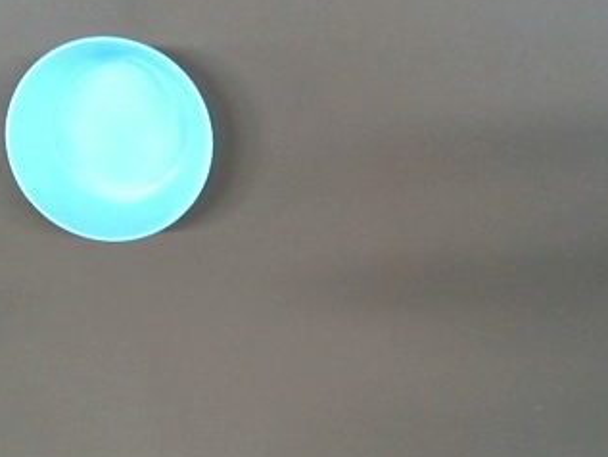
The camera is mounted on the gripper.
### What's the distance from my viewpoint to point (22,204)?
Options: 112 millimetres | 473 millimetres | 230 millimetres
473 millimetres

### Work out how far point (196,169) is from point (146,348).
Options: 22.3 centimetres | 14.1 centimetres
14.1 centimetres

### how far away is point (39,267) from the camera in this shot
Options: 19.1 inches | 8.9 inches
19.1 inches

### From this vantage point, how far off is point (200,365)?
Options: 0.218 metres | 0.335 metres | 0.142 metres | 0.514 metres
0.514 metres

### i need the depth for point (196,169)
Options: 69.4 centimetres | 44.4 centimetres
44.4 centimetres

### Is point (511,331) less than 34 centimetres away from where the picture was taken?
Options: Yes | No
No

